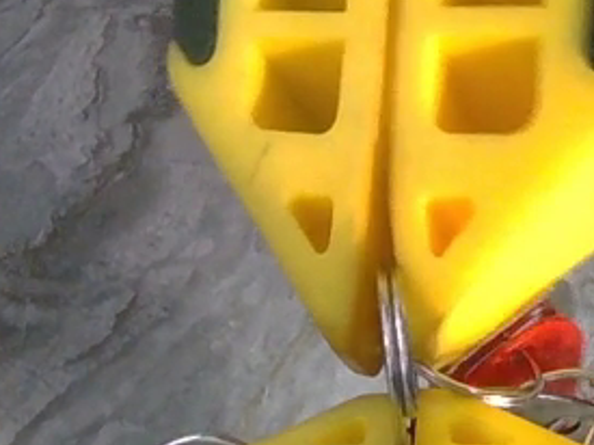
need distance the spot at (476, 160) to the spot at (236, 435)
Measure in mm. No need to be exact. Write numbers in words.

two hundred fifty-four millimetres

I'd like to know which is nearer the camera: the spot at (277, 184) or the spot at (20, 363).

the spot at (277, 184)

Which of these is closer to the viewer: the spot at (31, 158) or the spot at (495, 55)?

the spot at (495, 55)

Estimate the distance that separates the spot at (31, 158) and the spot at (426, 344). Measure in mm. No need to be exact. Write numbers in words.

three hundred ninety-two millimetres

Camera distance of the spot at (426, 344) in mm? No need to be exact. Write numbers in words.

eighty-seven millimetres

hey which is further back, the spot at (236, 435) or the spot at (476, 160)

the spot at (236, 435)

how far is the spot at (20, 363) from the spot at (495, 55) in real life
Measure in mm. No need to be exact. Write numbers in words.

three hundred nine millimetres

